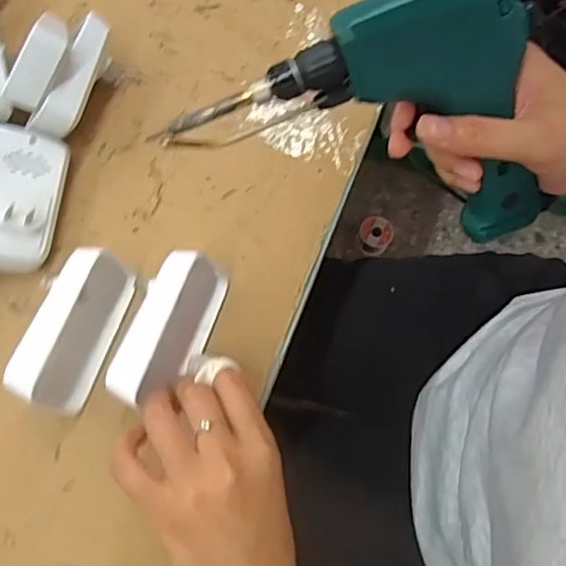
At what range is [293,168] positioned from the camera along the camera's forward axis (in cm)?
42.0

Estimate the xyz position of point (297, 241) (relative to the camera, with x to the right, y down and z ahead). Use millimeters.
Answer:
(9, -33, 408)

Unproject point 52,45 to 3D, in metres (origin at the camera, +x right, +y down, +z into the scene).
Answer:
(-0.153, -0.157, 0.351)

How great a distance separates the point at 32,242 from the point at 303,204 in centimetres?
18.7

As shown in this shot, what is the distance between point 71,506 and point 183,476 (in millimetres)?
110

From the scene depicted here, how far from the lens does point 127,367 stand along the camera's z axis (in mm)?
332

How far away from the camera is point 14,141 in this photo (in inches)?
14.67

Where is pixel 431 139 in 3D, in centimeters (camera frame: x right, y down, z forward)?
(7.4, -7.3, 28.2)

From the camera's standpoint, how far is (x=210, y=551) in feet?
0.998

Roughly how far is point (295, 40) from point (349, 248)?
0.738 m

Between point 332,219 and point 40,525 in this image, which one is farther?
point 332,219

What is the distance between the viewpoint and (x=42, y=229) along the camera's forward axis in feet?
1.233

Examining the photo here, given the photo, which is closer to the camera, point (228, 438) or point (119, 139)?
point (228, 438)

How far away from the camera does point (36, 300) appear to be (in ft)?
1.275

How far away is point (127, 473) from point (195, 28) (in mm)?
333

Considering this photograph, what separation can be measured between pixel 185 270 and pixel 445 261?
33.1cm

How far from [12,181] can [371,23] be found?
25.8 centimetres

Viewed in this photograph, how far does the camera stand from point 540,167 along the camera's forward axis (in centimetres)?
29.2

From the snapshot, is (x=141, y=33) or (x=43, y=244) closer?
(x=43, y=244)

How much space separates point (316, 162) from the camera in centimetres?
42.0

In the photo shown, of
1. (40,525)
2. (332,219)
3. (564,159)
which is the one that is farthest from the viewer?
(332,219)

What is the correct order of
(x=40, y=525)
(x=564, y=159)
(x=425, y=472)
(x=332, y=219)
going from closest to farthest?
(x=564, y=159)
(x=40, y=525)
(x=332, y=219)
(x=425, y=472)

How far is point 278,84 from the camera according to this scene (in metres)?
0.260
